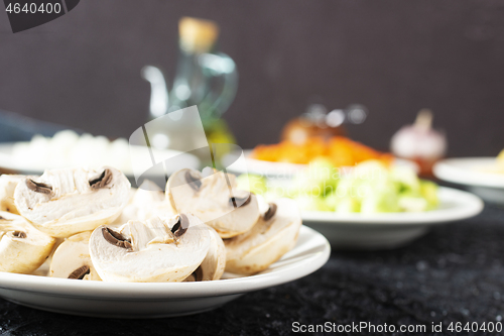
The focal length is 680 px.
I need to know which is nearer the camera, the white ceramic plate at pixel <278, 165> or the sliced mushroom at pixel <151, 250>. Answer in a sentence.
It's the sliced mushroom.
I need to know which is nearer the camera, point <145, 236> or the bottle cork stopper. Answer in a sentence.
It's point <145, 236>.
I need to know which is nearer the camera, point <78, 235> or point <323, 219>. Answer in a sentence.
It's point <78, 235>.
